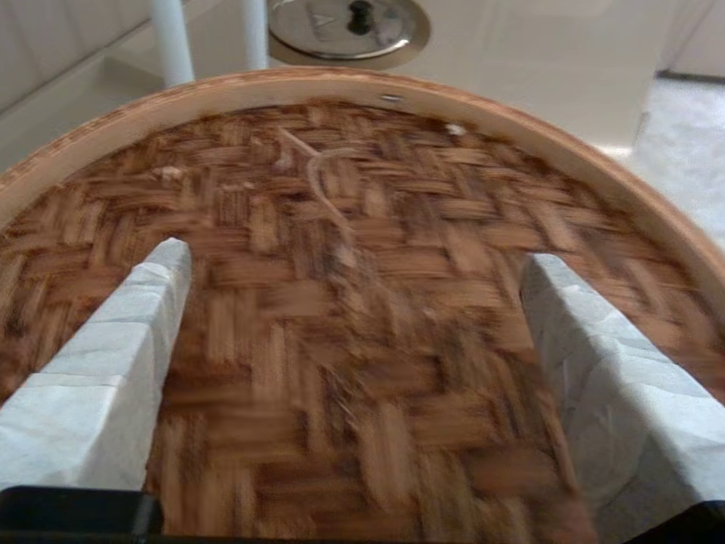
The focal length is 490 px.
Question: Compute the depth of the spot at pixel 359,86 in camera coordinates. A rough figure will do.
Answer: 23 centimeters.

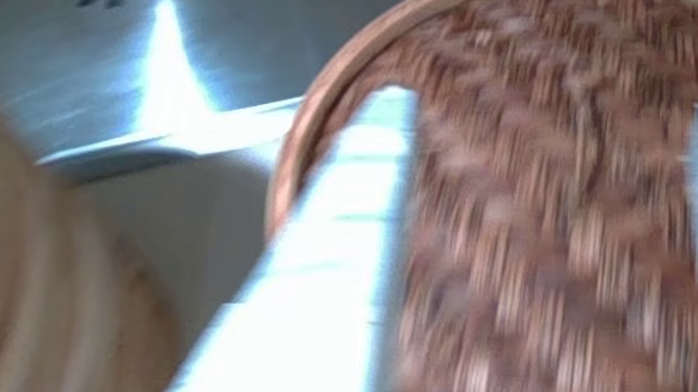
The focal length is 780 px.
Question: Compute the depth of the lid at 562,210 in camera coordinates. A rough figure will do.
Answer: 34 centimeters.

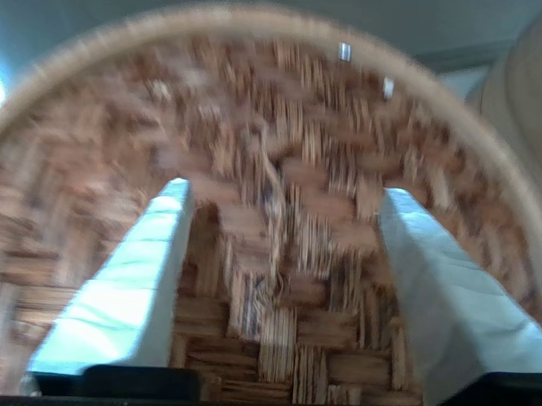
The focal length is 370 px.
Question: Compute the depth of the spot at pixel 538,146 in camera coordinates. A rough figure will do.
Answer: 24 centimeters.

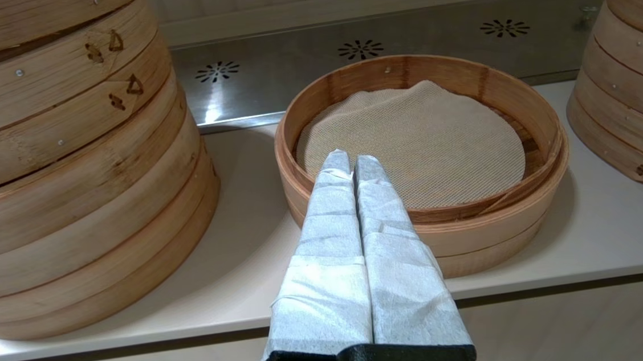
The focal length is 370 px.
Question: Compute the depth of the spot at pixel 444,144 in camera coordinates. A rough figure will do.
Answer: 41 centimeters.

